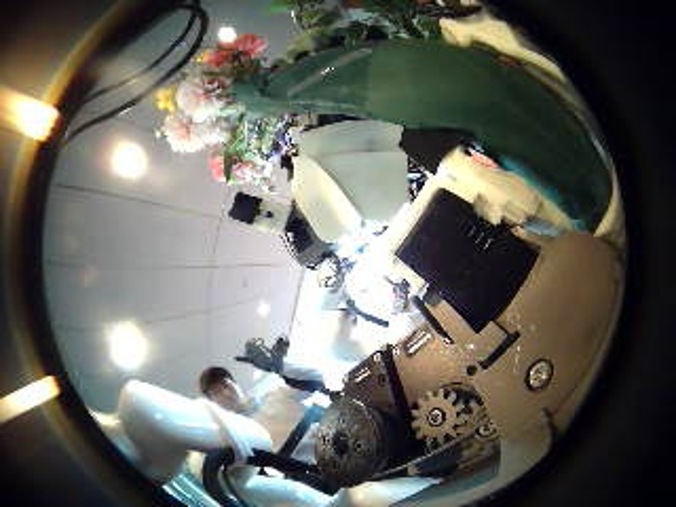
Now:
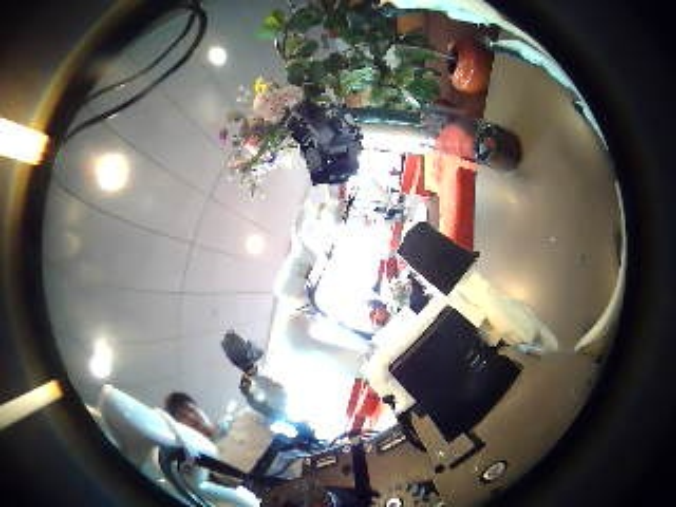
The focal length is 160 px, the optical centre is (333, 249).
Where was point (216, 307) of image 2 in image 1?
[247, 277]
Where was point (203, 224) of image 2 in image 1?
[230, 198]
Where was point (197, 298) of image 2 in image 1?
[228, 270]
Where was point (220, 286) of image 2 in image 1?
[250, 257]
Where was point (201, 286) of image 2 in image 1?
[231, 258]
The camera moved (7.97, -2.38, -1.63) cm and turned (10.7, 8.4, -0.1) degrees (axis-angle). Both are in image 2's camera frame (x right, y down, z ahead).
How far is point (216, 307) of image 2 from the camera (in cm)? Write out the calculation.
Match in image 1: (247, 277)
Lens distortion: too large to triangulate
Depth by eye ≈ 199.5 cm
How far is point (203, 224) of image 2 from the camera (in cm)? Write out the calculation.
Match in image 1: (230, 198)
Lens distortion: too large to triangulate
Depth by eye ≈ 163.5 cm
